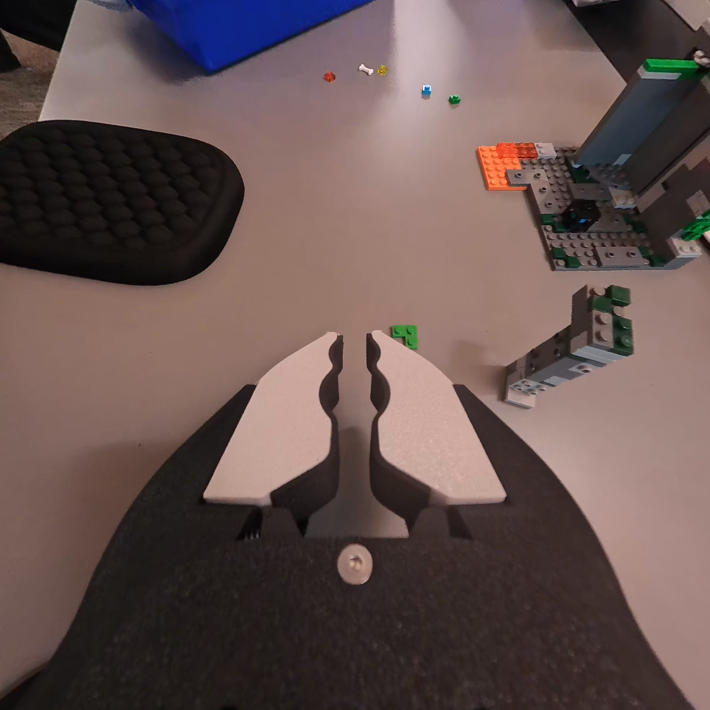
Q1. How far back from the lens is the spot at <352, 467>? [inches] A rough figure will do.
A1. 6 in.

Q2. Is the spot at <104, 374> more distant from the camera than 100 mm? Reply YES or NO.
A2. YES

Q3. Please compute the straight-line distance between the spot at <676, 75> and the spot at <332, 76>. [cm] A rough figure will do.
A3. It's about 26 cm.

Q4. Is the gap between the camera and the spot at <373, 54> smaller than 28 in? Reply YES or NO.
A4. YES

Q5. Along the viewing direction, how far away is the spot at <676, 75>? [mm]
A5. It's roughly 190 mm from the lens.

